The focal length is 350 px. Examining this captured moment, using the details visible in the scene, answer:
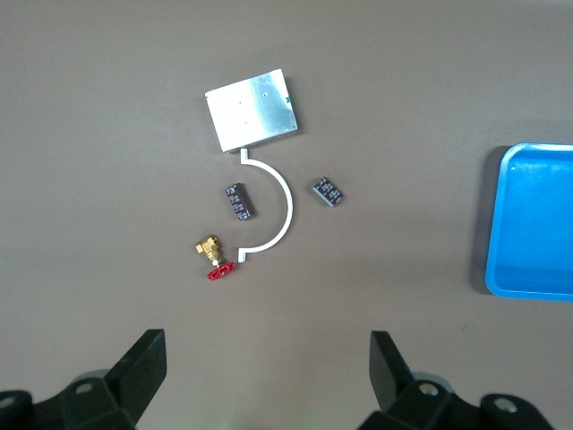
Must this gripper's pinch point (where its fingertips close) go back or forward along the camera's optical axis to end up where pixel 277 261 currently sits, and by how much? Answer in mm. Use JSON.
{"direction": "forward", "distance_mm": 470}

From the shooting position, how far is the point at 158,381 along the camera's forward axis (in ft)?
0.462

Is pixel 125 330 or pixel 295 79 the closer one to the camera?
pixel 295 79

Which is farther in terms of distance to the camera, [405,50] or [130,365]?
[405,50]

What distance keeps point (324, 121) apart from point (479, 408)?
54.4 centimetres

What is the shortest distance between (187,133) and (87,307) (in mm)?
387

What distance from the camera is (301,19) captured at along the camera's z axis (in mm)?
574

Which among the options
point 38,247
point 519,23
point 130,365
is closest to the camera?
point 130,365

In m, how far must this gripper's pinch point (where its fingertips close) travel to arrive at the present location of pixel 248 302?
0.497

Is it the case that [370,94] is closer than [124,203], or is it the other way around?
[370,94]

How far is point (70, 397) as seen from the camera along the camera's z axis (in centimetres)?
10.1

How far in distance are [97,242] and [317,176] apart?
0.425m

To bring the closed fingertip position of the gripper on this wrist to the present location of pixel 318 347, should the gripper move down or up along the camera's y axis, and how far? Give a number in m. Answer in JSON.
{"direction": "down", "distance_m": 0.180}

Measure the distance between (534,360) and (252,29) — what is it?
784 mm

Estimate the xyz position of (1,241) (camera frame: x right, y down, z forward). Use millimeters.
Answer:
(-543, 43, 649)

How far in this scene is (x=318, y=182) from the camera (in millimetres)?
591

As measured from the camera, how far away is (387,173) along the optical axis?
1.984ft

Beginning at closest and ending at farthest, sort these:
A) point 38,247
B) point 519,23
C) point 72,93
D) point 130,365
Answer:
point 130,365 → point 519,23 → point 72,93 → point 38,247

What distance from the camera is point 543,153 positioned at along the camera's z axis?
569mm

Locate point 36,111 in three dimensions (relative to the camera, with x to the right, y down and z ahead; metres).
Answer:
(-0.451, -0.191, 0.612)

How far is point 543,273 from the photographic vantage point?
616 mm

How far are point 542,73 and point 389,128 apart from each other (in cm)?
26.4

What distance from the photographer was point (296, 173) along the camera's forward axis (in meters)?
0.611

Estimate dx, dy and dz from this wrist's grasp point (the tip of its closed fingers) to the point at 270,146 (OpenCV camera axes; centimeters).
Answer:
(-2.2, -18.8, 44.2)

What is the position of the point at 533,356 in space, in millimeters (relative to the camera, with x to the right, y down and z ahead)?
(455, 256, 642)

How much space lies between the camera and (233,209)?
0.624 m

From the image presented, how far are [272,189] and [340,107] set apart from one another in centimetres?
18.2
